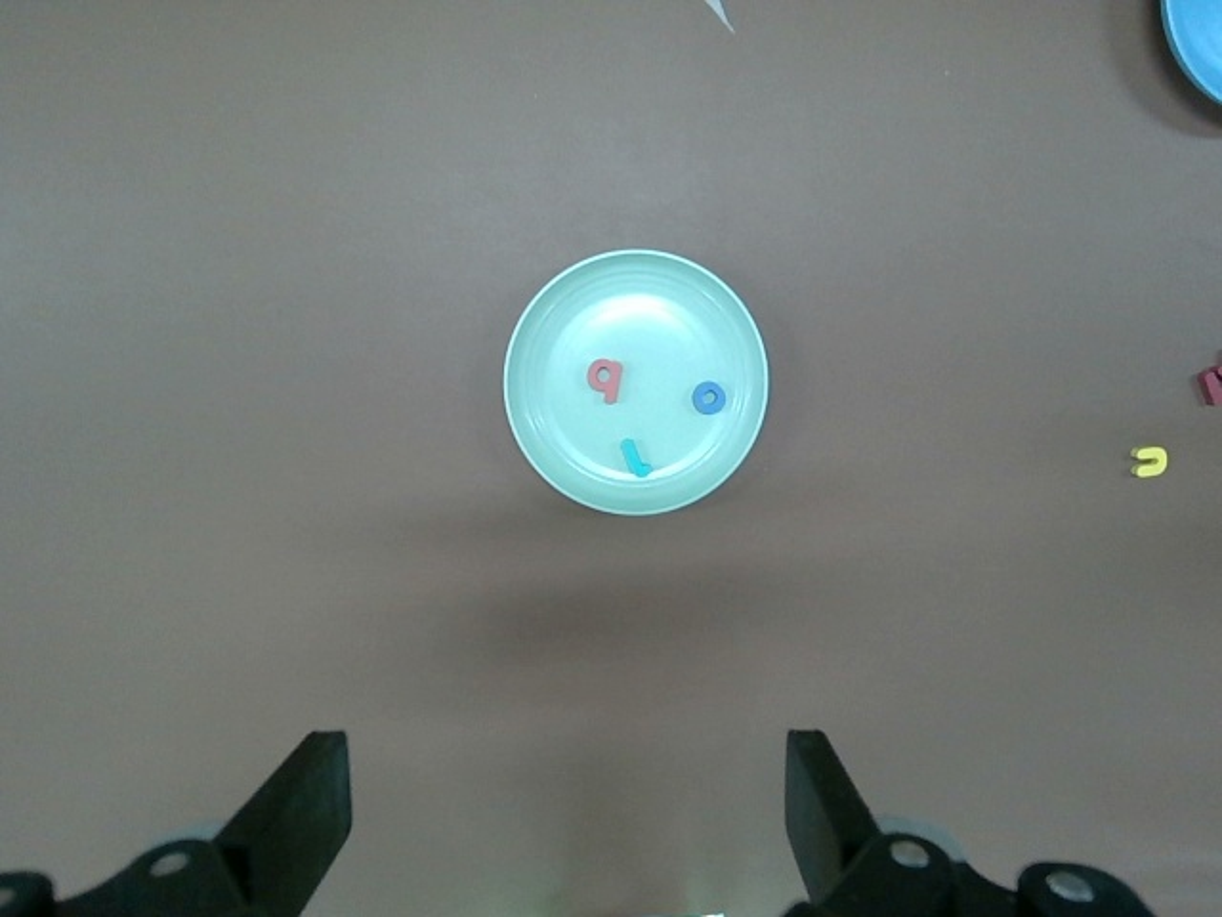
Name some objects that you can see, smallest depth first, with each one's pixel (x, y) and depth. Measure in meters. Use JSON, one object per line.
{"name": "pink plastic letter", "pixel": [604, 377], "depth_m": 0.569}
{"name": "blue plate", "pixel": [636, 381], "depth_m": 0.570}
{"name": "blue letter o", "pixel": [709, 396], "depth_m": 0.572}

